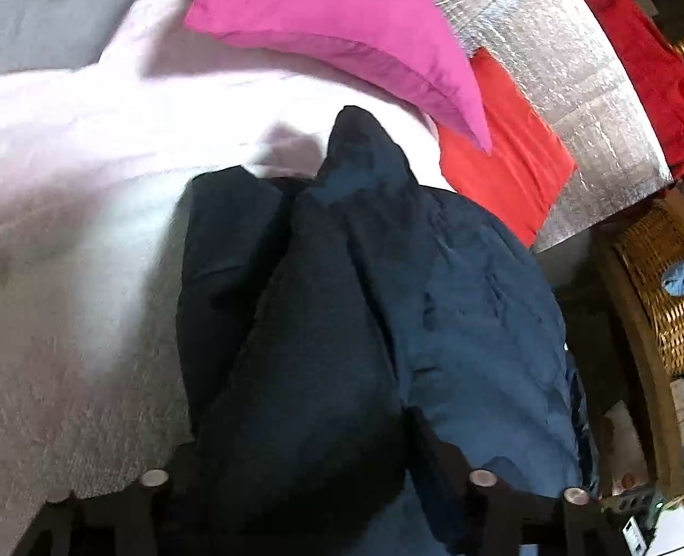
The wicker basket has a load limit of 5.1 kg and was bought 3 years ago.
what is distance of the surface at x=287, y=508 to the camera 7.3 centimetres.
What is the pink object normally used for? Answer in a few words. Resting or propping yourself on
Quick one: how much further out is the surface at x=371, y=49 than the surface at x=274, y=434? 15.9 centimetres.
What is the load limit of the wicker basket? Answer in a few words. 5.1 kg
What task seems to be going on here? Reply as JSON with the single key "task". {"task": "handling or folding a dark garment on a bed"}
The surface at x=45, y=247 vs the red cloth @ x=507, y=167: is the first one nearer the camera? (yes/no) Yes.
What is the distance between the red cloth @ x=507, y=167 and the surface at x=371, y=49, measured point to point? 54.4 centimetres.
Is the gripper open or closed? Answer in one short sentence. The gripper's jaws can't be seen clearly enough to tell whether it is open or closed.
